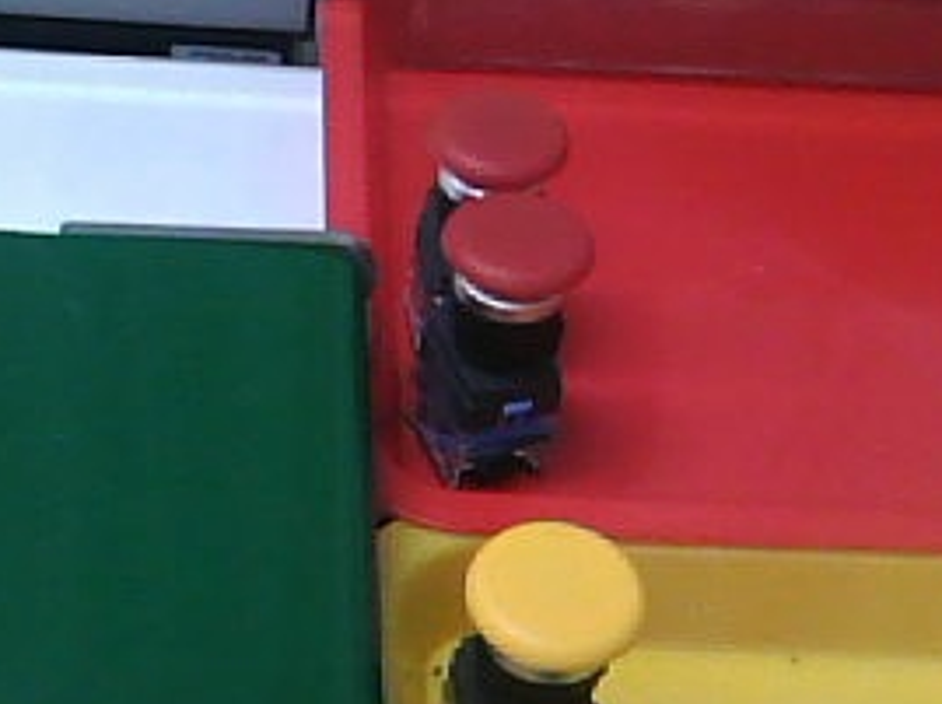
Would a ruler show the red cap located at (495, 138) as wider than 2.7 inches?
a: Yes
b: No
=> b
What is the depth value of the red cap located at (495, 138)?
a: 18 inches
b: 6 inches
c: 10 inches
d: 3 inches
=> a
